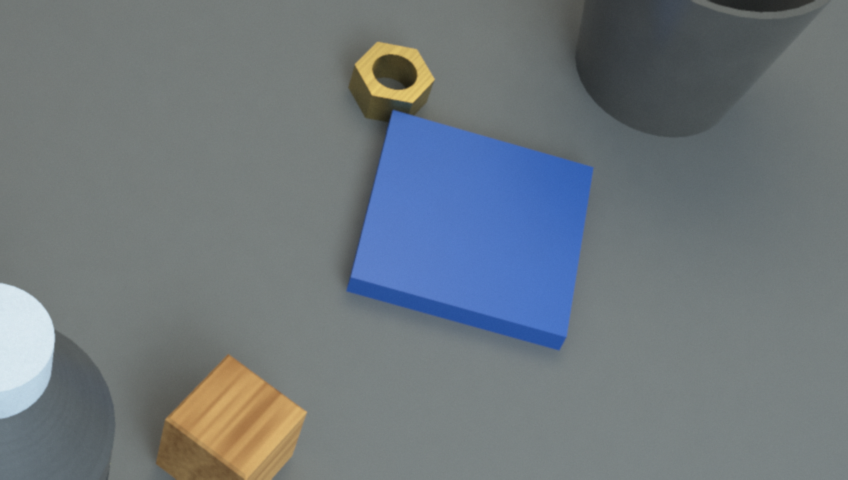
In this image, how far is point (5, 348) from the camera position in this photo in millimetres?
423

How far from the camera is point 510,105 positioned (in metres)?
0.680

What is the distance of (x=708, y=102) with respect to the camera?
2.186 ft

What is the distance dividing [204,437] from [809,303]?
0.239 m

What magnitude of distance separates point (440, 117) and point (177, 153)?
0.327 ft

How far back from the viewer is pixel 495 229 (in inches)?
24.97

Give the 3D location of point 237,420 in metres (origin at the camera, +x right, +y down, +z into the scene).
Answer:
(-0.056, 0.054, 0.545)

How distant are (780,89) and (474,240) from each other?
0.161 m

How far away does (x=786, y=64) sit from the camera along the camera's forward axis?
28.51 inches

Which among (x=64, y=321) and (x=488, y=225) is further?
(x=488, y=225)

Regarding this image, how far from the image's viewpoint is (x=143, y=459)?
565mm

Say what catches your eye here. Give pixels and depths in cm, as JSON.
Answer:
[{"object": "nut", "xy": [394, 68], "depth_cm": 67.0}, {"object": "block", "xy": [230, 428], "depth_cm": 54.3}]

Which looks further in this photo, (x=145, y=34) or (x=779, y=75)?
(x=779, y=75)

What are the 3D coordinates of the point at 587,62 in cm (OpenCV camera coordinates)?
(6.1, -6.7, 68.3)

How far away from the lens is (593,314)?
0.634 metres

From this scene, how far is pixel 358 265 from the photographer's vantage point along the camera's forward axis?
61.3 cm

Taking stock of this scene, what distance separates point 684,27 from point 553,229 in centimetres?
8.3

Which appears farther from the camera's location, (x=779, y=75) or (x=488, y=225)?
(x=779, y=75)
